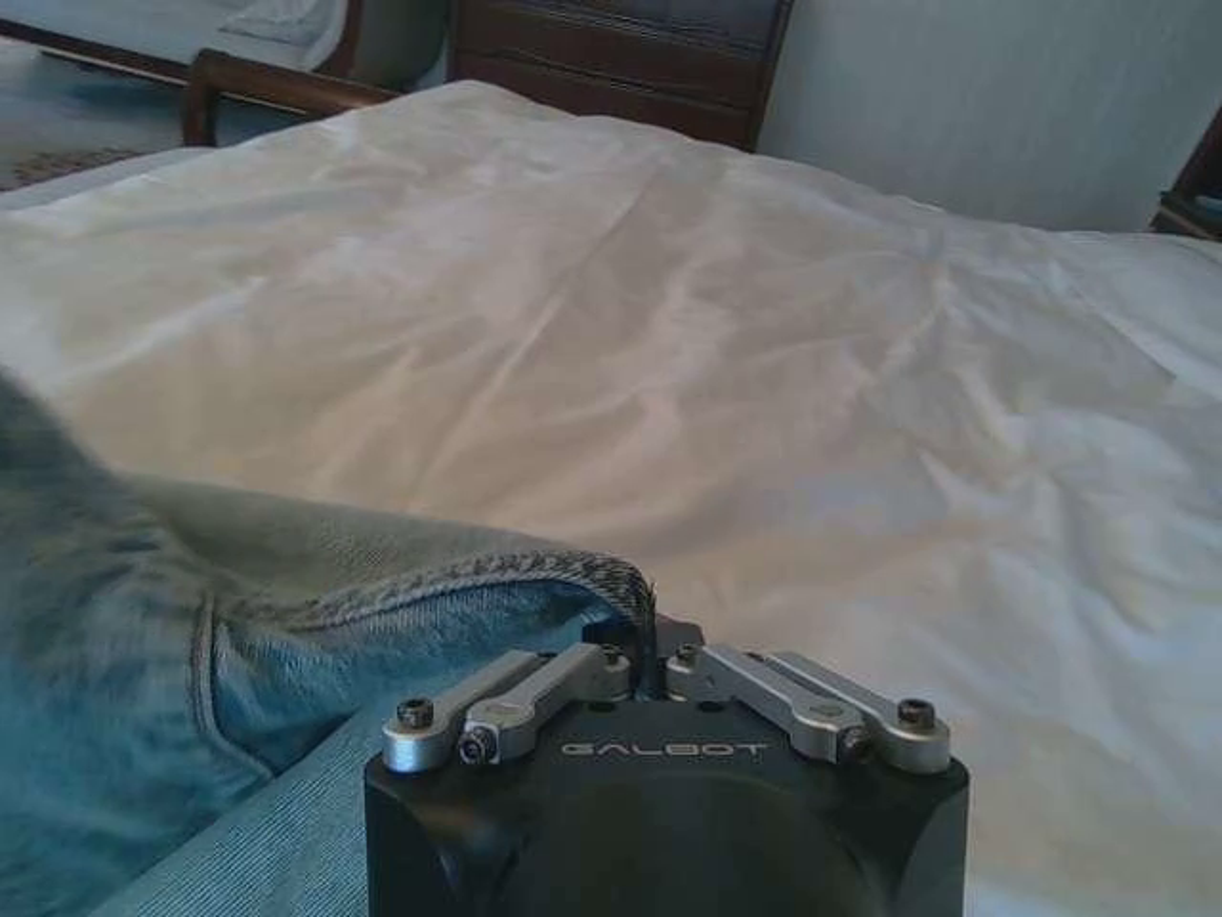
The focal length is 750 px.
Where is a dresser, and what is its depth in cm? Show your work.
Location: (680, 65)
Opposite edges: (451, 75), (772, 75)
Size in the image = 772 − 451 = 321 px
Real size ≈ 113.4 cm
Distance = focal length × real size / size in the image = 750 × 113.4 / 321 = 265.0 cm
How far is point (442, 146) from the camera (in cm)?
97.6
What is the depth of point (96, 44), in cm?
266.6
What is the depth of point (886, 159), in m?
2.986
